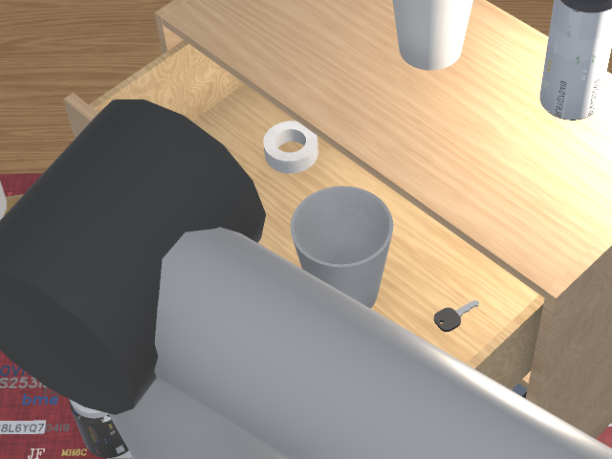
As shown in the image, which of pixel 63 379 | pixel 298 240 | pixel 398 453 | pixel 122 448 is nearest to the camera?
pixel 398 453

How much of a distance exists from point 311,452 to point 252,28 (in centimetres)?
68.8

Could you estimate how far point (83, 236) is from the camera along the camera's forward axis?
528 millimetres

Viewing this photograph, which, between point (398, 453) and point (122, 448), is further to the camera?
point (122, 448)

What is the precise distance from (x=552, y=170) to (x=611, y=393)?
358mm

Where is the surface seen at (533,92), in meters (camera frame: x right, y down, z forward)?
(0.205, -0.124, 1.084)

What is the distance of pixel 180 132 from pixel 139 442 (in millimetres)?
178

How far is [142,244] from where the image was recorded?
53.6 cm

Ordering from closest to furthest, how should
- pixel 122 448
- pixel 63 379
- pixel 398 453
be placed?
pixel 398 453 → pixel 63 379 → pixel 122 448

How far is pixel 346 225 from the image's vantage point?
43.61 inches

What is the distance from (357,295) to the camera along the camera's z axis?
3.517 ft

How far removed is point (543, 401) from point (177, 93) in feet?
1.564

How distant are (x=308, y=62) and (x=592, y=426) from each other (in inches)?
20.21

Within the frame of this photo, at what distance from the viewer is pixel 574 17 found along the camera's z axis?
96.6 cm

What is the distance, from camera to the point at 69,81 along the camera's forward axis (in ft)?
9.663

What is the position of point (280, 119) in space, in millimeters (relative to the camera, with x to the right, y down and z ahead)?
(-27, -117, 1270)

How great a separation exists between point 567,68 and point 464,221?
0.157 meters

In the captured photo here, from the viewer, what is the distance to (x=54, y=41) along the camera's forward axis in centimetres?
303.7

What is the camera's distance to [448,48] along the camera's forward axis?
1085 millimetres

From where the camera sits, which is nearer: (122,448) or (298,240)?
(298,240)

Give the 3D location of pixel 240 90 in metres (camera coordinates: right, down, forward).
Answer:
(-0.071, -0.151, 1.299)

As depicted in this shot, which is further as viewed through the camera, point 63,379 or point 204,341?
point 63,379

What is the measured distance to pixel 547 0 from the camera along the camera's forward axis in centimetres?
304.2
